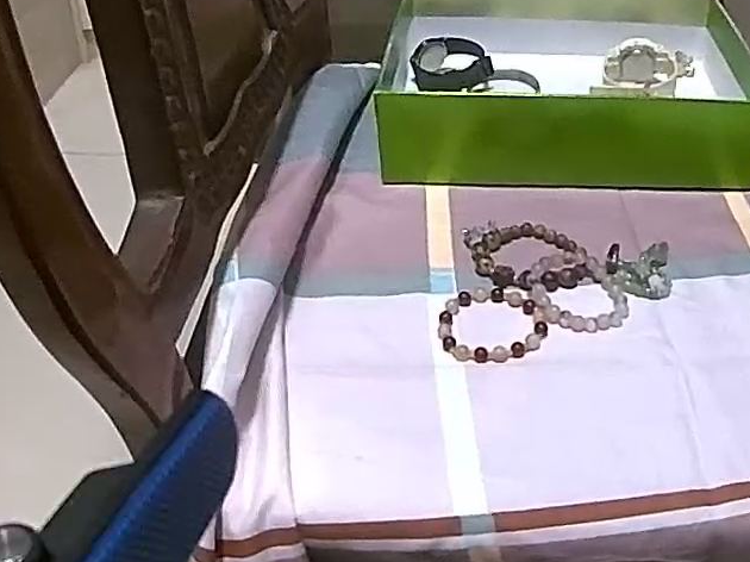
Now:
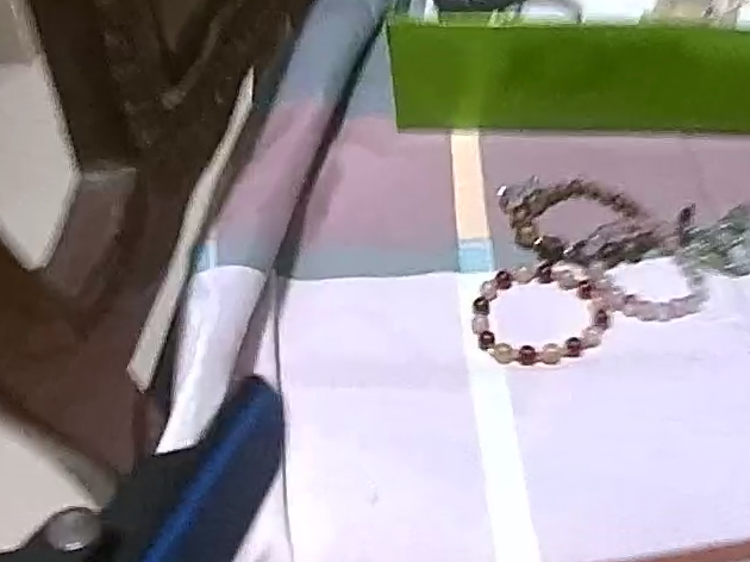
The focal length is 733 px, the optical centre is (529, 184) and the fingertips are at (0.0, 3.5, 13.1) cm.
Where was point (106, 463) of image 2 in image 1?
[152, 415]
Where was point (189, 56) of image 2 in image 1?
[221, 117]
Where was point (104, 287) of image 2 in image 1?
[161, 282]
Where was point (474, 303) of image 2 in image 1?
[440, 316]
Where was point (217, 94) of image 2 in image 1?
[241, 148]
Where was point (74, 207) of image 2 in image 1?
[133, 226]
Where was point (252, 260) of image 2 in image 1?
[267, 276]
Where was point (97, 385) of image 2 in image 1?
[155, 353]
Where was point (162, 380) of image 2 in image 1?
[193, 361]
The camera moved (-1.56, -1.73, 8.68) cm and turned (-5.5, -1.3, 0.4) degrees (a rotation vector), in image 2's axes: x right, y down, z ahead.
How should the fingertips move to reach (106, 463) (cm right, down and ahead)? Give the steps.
Match in image 1: (152, 415)
Lens distortion: too large to triangulate
Depth by eye ≈ 19.5 cm
Right of the camera ≈ -13.6 cm
Down from the camera ≈ 9.0 cm
From the fingertips = (right, down, depth) - fingertips = (-13.6, 9.0, 19.5) - (0.0, 3.5, 13.1) = (-13.6, 5.5, 6.4) cm
Would closing now pinch that exact spot? no
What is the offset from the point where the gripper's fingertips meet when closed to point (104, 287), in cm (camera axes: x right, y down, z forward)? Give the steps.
Match in image 1: (161, 282)
Lens distortion: too large to triangulate
Depth by eye ≈ 20.5 cm
Right of the camera ≈ -13.7 cm
Down from the camera ≈ 3.3 cm
From the fingertips = (right, down, depth) - fingertips = (-13.7, 3.3, 20.5) - (0.0, 3.5, 13.1) = (-13.7, -0.2, 7.4) cm
Would closing now pinch that exact spot? no
